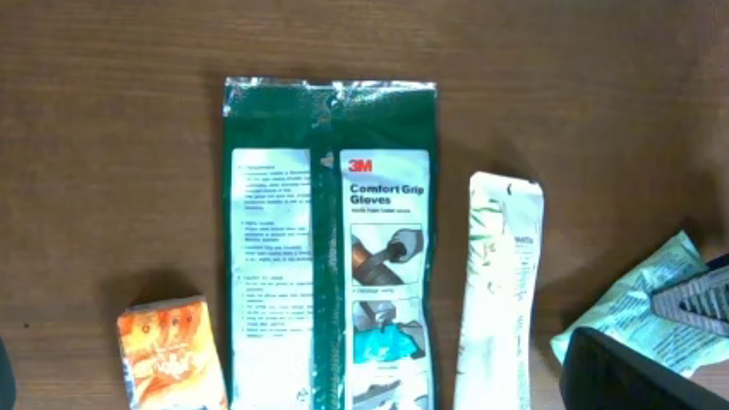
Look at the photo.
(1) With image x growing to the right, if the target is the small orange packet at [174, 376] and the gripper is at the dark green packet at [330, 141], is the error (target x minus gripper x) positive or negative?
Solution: negative
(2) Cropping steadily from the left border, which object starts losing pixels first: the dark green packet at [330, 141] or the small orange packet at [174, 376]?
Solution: the small orange packet
